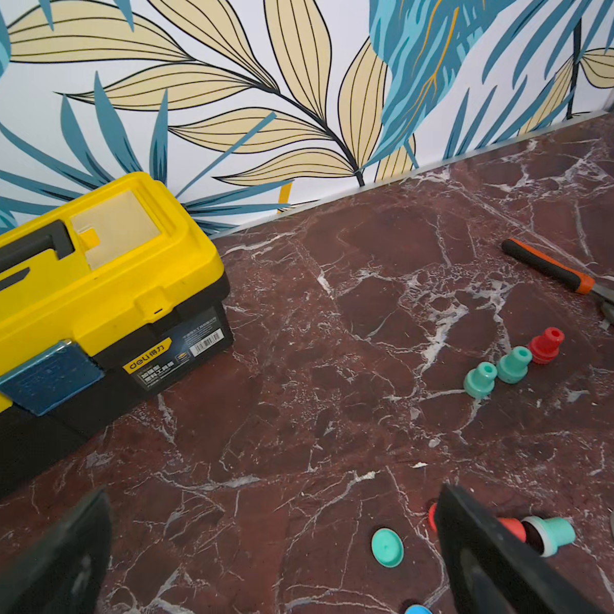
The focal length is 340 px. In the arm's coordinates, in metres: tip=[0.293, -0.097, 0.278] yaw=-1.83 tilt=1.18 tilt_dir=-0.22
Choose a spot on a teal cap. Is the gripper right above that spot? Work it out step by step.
Teal cap: pixel (387, 546)
Where the gripper would land: (304, 581)
Gap right in the image ≈ 0.074 m
Gap up in the image ≈ 0.023 m
Image right, in the arm's axes = (cos(yaw), sin(yaw)) = (cos(-1.83), sin(-1.83)) = (-0.256, -0.967)
Image up, in the arm's axes = (-sin(yaw), cos(yaw)) = (0.967, -0.256)
Move = gap right · image right + gap up · image up = 0.074 · (-0.256, -0.967) + 0.023 · (0.967, -0.256) = (0.003, -0.077) m
New position = tip + move = (0.293, -0.097) + (0.003, -0.077) = (0.296, -0.174) m
Length of the move = √(0.003² + (-0.077)²) = 0.077 m
Lined up (within 0.02 m)? 0.077 ≥ 0.02, so no
